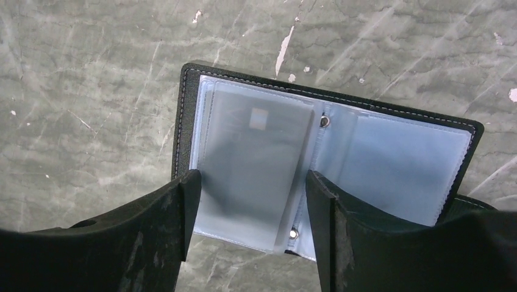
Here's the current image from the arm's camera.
the card holder at (x=264, y=129) left/right from fingers: Right 6 mm
